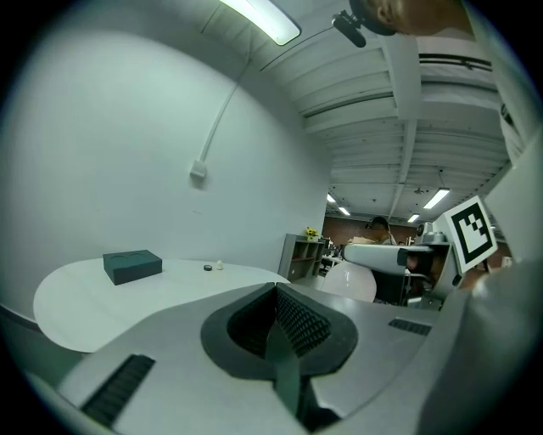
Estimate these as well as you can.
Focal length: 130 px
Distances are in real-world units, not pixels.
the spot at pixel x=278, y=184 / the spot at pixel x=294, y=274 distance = 4.0ft.
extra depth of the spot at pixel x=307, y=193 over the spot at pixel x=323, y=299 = 5.4ft.
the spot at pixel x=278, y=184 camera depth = 4.3ft.
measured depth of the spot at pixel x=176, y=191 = 2.2ft.
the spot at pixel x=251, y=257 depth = 3.8ft.
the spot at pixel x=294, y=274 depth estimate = 5.5ft.
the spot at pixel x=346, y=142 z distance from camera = 5.9ft.
